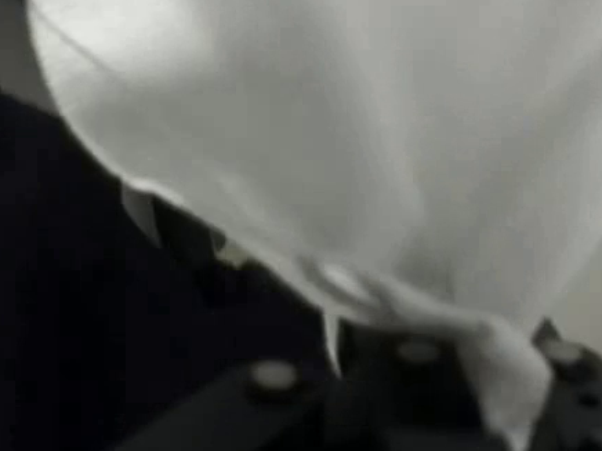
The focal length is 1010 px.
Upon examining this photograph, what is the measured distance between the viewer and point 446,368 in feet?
0.42

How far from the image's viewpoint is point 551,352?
133 millimetres

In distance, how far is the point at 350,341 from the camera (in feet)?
0.47

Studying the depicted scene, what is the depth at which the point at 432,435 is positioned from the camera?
10.7 centimetres

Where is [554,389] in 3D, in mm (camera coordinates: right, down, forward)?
(30, 20, 126)

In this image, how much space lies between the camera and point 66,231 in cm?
37.0

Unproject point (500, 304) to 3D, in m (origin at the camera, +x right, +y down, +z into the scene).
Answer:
(0.027, 0.011, 0.141)

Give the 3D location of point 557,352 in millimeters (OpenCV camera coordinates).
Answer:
(33, 16, 133)

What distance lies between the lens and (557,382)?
0.13 m

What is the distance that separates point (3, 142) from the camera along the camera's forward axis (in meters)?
0.35

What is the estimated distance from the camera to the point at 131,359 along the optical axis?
38.5 centimetres

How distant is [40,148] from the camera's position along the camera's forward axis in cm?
36.8
